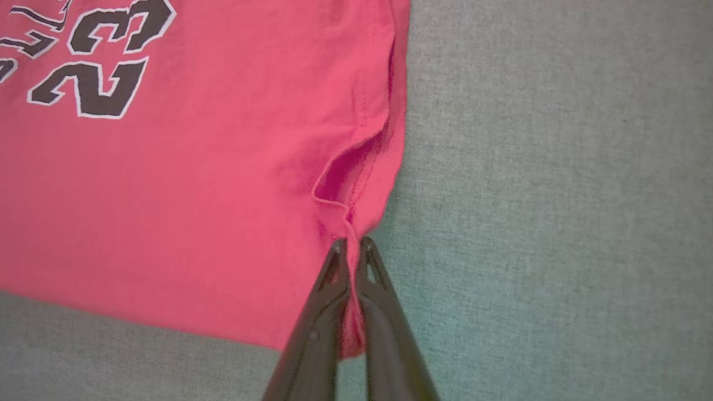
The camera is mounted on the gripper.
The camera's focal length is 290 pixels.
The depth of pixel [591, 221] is 14.0 centimeters.
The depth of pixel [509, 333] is 13.2 centimeters.
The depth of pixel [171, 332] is 14.9 centimeters.
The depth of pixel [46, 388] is 15.5 centimeters.
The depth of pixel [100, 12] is 19.5 centimeters.
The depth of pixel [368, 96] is 15.2 centimeters.
